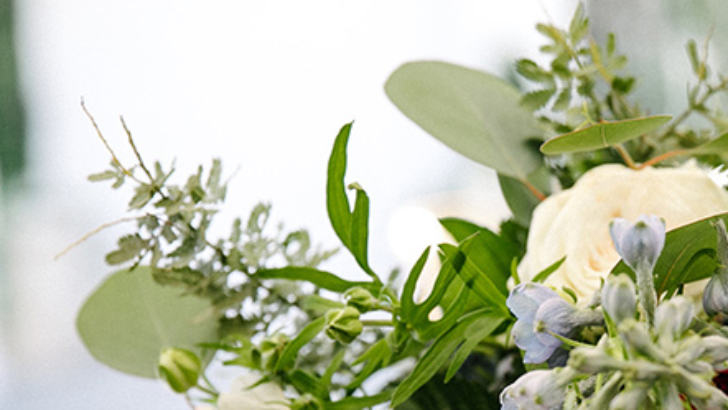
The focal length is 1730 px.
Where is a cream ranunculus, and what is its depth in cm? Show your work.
Position in the image: (605, 205)
Endpoints: (518, 269), (709, 175)
Size in pixels = √((709 - 518)² + (269 - 175)²) = 213 px
Actual size ≈ 6.9 cm
Depth = focal length · actual size / size in pixels = 1730 · 6.9 / 213 = 56.0 cm
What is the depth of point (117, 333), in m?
0.630
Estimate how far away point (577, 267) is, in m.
0.554
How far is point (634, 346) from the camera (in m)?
0.457
